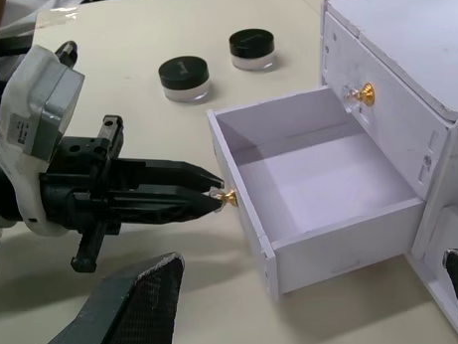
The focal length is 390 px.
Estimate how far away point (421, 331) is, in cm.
24.6
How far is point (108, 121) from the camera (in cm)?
27.0
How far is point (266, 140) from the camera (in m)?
0.341
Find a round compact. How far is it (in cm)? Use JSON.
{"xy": [184, 75], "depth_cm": 41.9}
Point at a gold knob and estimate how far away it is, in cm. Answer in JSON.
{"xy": [365, 94], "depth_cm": 25.2}
